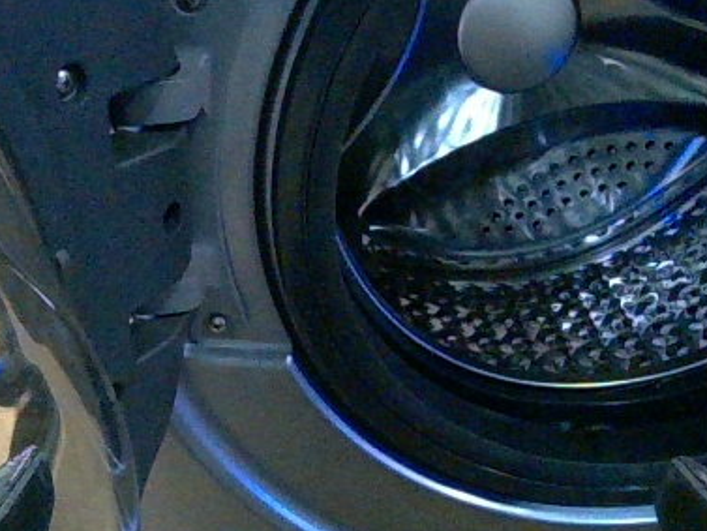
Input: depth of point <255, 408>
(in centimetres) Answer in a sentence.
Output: I'd say 39.4cm.
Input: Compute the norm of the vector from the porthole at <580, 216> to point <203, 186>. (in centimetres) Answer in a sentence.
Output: It comes to 45.3cm.
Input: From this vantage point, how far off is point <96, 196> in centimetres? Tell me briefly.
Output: 24.8cm from the camera.
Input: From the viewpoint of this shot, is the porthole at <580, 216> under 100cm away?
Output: Yes
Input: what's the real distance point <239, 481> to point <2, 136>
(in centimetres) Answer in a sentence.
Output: I'd say 26.4cm.
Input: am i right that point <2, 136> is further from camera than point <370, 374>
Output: No
